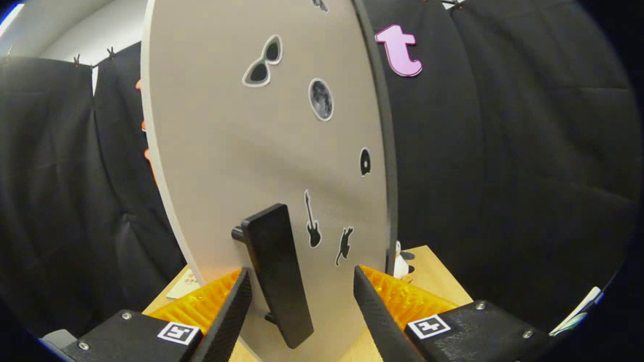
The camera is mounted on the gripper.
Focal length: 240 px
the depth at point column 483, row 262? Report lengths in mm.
952
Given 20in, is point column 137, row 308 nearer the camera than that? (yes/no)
No
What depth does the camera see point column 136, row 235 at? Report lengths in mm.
851
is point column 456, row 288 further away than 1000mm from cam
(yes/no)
No
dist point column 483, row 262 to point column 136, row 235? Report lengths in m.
1.723
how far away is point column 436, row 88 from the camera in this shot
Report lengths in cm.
83.8
